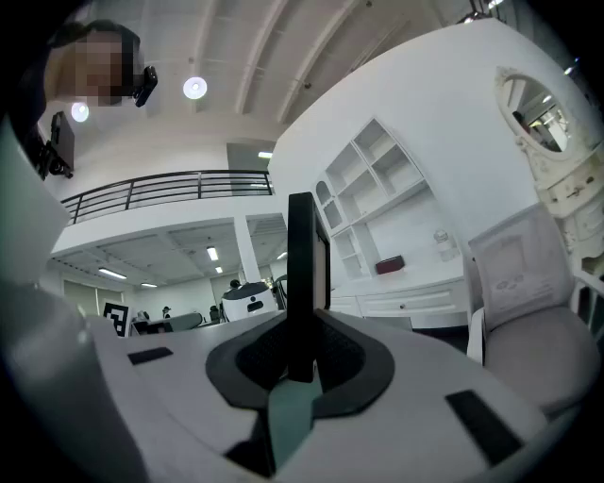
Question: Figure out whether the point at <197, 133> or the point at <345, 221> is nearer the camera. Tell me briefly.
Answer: the point at <345, 221>

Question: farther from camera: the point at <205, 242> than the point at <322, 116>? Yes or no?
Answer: yes

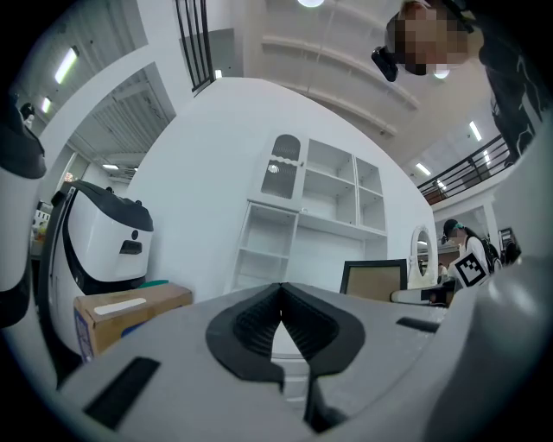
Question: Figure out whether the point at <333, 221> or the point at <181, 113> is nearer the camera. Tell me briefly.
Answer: the point at <333, 221>

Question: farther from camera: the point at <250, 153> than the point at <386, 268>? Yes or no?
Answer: yes

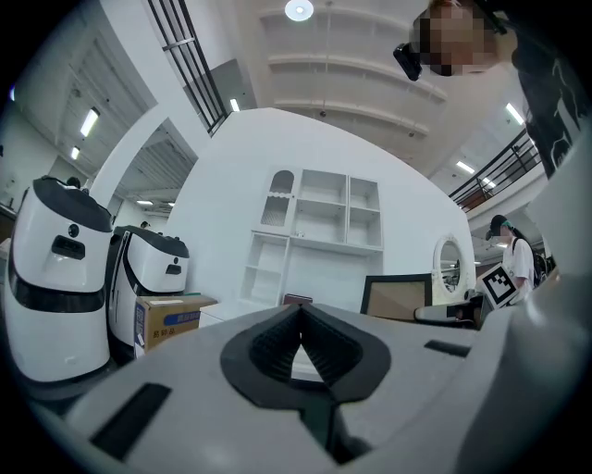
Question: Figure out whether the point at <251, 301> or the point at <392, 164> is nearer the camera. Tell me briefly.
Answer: the point at <251, 301>

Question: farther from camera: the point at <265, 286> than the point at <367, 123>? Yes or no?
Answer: no

